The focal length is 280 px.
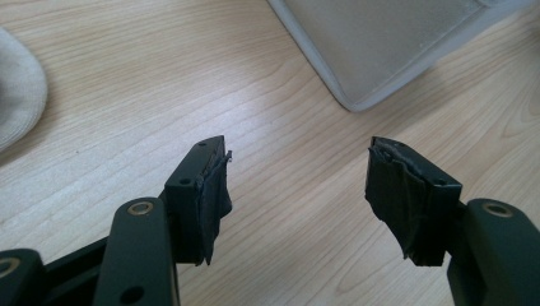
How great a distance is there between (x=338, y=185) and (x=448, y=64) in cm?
15.0

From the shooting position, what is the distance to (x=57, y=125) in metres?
0.133

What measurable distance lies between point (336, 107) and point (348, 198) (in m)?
0.059

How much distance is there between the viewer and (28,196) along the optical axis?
0.401 ft

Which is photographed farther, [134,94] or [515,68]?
[515,68]

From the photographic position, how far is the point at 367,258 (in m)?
0.159

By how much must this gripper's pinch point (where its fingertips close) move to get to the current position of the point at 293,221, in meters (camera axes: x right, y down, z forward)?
(0.003, 0.031, 0.041)

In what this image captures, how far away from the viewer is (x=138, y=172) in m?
0.138

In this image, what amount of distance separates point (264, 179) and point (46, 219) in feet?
0.339

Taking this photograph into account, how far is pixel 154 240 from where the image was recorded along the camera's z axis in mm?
60

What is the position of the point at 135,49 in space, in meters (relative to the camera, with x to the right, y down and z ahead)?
(-0.075, -0.058, 0.153)

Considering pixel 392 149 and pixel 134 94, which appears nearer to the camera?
pixel 392 149

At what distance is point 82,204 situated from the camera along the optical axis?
0.127m

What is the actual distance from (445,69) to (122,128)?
0.775 ft

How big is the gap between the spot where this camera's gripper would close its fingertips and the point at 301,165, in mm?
52

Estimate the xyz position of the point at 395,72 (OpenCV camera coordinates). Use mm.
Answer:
(63, -40, 136)

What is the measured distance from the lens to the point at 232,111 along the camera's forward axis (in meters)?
0.160

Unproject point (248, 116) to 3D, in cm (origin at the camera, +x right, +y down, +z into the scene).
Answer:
(-1.2, -2.1, 16.2)

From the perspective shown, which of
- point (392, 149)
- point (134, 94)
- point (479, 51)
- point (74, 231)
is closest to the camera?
point (392, 149)

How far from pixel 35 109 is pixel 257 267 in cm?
12.8

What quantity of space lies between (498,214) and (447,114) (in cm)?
17.0

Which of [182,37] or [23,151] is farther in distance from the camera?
[182,37]

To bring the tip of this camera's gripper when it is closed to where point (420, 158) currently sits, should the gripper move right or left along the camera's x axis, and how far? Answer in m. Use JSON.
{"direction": "right", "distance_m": 0.036}

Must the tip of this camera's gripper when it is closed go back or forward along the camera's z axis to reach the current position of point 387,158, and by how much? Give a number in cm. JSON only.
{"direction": "back", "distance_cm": 2.0}

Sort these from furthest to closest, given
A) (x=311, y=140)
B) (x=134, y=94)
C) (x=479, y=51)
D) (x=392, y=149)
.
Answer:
(x=479, y=51), (x=311, y=140), (x=134, y=94), (x=392, y=149)

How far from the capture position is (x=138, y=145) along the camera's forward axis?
0.141 metres

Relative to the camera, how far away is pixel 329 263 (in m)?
0.152
